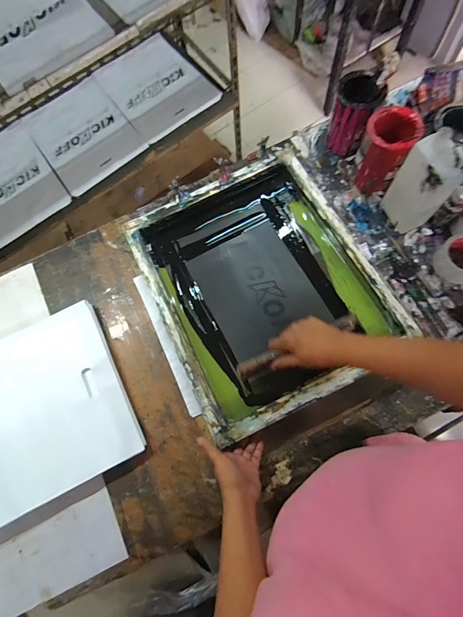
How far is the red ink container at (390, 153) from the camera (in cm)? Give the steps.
Edges: (413, 109), (355, 187)
Real span ~ 21.8 cm
Apparent span = sqrt((413 - 355)**2 + (187 - 109)**2) = 97 px
Focal length ~ 330 px
Distance = focal length * real span / apparent span = 330 * 21.8 / 97 = 74.2 cm
